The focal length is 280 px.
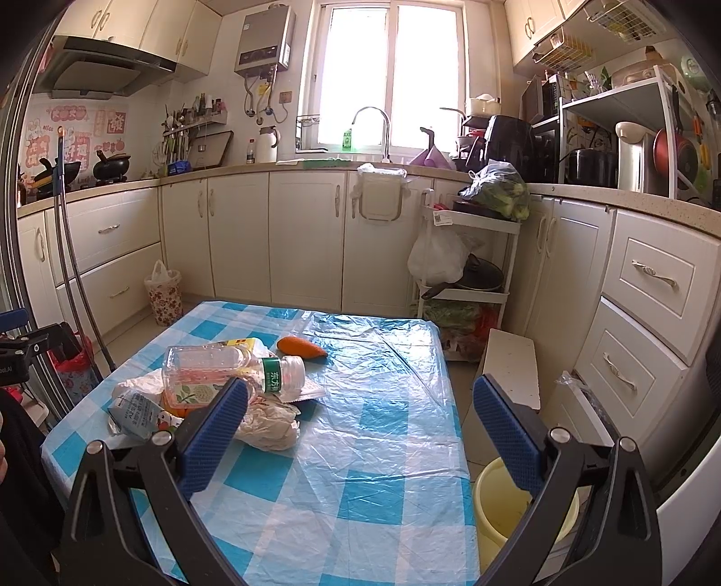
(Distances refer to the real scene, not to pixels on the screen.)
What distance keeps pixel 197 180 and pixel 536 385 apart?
1.672 metres

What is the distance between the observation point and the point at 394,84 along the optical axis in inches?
54.85

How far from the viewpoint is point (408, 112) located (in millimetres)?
1445

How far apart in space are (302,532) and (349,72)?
2144 mm

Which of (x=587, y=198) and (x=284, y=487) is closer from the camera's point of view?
(x=284, y=487)

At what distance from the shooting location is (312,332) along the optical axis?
1.572ft

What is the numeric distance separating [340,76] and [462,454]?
2077 mm

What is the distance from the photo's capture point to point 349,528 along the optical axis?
176 millimetres

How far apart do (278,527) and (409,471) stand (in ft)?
0.448

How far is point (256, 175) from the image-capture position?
1145 millimetres

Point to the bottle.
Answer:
(225, 370)

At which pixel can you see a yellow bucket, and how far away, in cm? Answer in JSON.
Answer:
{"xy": [500, 510], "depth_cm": 42.9}

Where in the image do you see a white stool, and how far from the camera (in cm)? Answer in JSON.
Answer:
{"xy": [512, 365], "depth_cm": 68.4}

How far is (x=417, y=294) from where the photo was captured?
1.201 m

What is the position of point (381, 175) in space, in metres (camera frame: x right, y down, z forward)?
(0.078, -0.474, 0.959)

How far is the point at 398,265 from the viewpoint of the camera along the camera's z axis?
3.979 feet

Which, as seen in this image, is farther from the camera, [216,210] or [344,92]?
[344,92]

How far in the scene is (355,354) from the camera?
427 mm

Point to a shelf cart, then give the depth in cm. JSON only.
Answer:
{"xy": [469, 257], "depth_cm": 103.2}

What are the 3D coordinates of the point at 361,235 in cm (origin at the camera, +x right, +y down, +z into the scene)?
(0.5, -29.0, 119.3)

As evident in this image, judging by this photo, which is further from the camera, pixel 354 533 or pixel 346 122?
pixel 346 122
